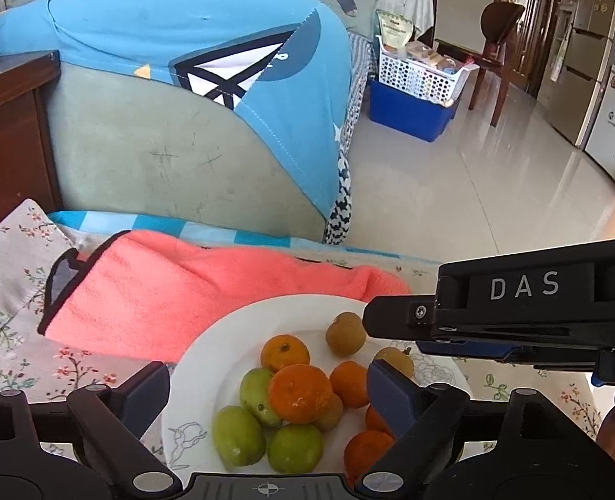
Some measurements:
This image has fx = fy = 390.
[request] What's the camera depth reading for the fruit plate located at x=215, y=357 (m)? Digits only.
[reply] 0.244
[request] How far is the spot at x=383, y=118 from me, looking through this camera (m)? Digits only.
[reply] 1.680
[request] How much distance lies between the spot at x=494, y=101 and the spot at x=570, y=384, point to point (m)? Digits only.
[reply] 2.459
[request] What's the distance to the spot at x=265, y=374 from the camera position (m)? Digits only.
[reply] 0.222
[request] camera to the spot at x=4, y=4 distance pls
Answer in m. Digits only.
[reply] 0.369
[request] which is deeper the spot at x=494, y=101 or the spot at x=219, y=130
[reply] spot at x=494, y=101
